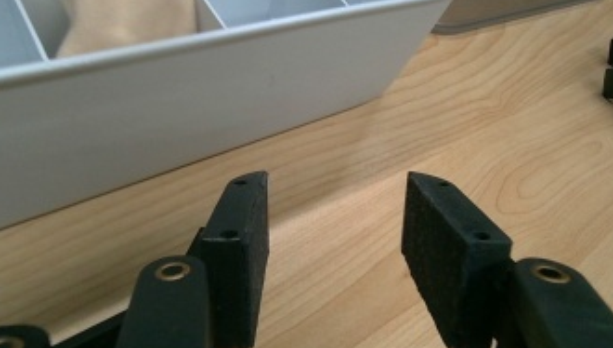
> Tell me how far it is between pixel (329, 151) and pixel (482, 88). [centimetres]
Roughly 13.7 cm in a straight line.
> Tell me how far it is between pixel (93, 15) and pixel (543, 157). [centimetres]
Roughly 25.9 cm in a straight line.
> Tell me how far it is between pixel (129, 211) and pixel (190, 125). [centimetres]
Roughly 4.6 cm in a straight line.
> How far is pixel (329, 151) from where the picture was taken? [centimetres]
21.0 cm from the camera.
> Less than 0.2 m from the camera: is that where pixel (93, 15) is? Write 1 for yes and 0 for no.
1
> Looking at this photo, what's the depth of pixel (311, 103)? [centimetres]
Somewhere near 19.3 cm.
